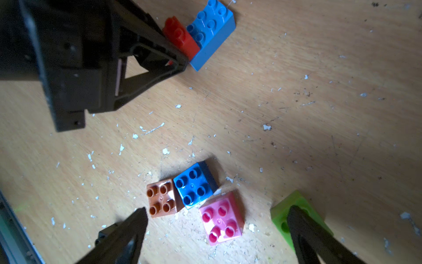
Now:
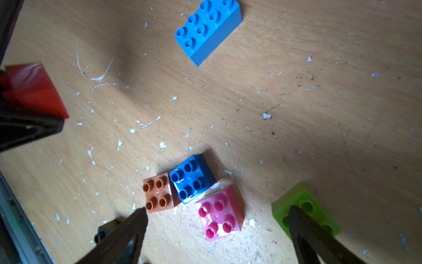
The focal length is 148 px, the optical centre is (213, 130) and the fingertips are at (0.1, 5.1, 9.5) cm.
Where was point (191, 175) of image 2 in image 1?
[195, 182]
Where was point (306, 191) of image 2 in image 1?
[302, 198]
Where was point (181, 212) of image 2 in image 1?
[183, 216]
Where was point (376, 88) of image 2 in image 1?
[364, 106]
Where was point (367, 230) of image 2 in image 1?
[355, 234]
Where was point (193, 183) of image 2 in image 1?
[197, 189]
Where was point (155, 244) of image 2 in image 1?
[156, 248]
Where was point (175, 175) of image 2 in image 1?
[179, 181]
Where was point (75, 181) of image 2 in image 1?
[74, 185]
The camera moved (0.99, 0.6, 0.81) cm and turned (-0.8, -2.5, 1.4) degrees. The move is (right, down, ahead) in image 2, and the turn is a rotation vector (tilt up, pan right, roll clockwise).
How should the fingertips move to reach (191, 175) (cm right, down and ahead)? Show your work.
Match in image 1: (195, 182)
Lens distortion: small
Without the rotation = (195, 182) rotated by (0.8, 2.5, -1.4) degrees = (203, 180)
Shift in x = 203 - 191 = 12 px
Pixels from centre = 203 - 213 = -10 px
Depth = (focal length * move right - pixels from centre * move ahead) / shift = (148 * 0.99 - (-10) * 0.81) / 12 = (146.52 - (-8.1)) / 12 = 154.62 / 12 = 12.9 cm
Right of the camera ≈ -1.9 cm
Down from the camera ≈ 3.7 cm
From the fingertips = (right, down, depth) - fingertips = (-1.9, 3.7, 12.9) - (0.1, 5.1, 9.5) = (-2.0, -1.4, 3.4) cm
Is that point where the fingertips would close? no
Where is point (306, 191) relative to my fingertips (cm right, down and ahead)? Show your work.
Match in image 1: (302, 198)
Lens distortion: small
Without the rotation = (302, 198) rotated by (0.8, 2.5, -1.4) degrees = (312, 195)
Shift in x = 312 - 306 = 6 px, too small to triangulate
Depth by eye ≈ 10.5 cm
Right of the camera ≈ 6.6 cm
Down from the camera ≈ 4.0 cm
From the fingertips = (right, down, depth) - fingertips = (6.6, 4.0, 10.5) - (0.1, 5.1, 9.5) = (6.5, -1.1, 1.0) cm
Is that point where the fingertips would close? no
